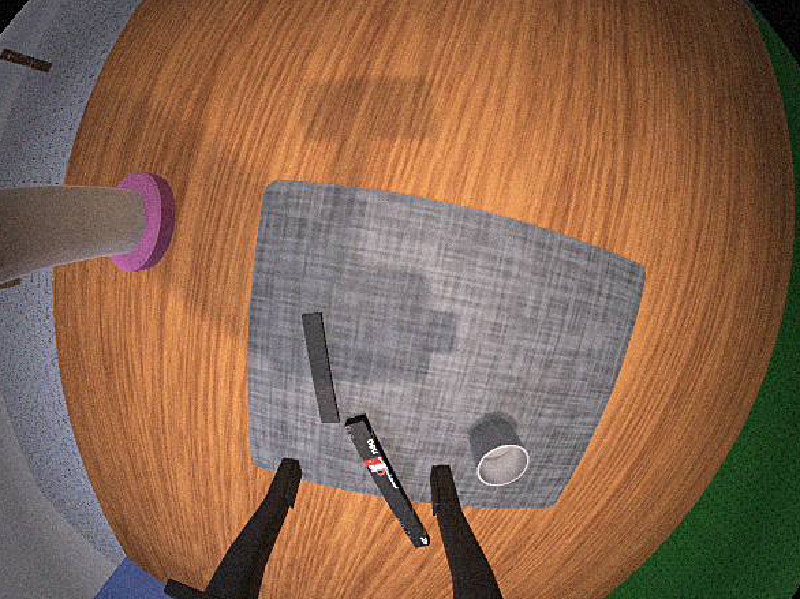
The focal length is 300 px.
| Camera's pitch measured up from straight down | 9 deg |
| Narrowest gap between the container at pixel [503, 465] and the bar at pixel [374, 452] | 6.8 cm |
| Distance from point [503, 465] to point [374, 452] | 10.4 cm |
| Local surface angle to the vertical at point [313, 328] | 90 deg |
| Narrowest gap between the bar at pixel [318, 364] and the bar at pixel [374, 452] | 0.6 cm |
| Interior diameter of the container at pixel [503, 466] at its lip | 3.7 cm |
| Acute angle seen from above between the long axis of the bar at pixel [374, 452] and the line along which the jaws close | 68 deg |
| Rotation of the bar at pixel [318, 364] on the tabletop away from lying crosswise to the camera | 85 deg |
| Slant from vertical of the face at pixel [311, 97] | 90 deg |
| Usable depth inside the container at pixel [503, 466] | 3.0 cm |
